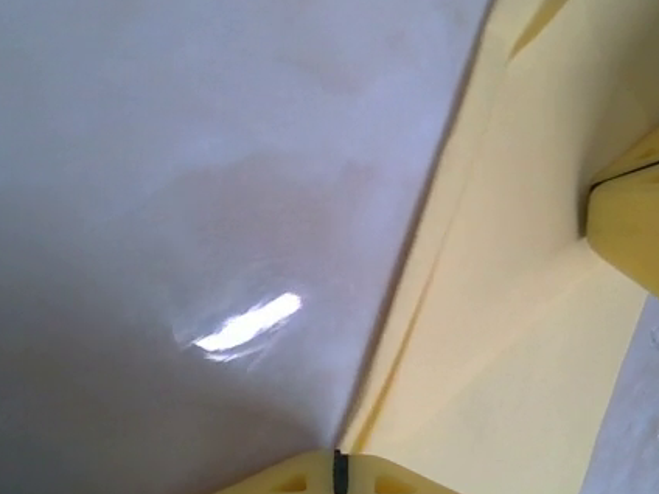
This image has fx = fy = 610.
Of the two, point (541, 417) and point (411, 483), which one is farther back? Reply in plain English.
Answer: Between point (541, 417) and point (411, 483), the object deeper in the scene is point (541, 417).
Point (400, 330) farther than point (243, 255) by? Reply in plain English.
Answer: The distance from the camera to point (400, 330) minus the distance to point (243, 255) comes out to 22 millimeters.
Say whether the sheet near (533, 354) is located less than 80 millimeters from the camera that shot this. Answer yes or no.
Answer: no
distance from camera to point (550, 41)? Reply in plain English.
Answer: The camera's distance to point (550, 41) comes out to 117 millimeters.
Camera-to-point (100, 455) range? Reply in plain English.
Answer: Point (100, 455) is at a depth of 71 millimeters.
Depth of point (108, 361) from the viewer? Reply in plain English.
Answer: From where the picture was taken, point (108, 361) is about 70 millimeters away.
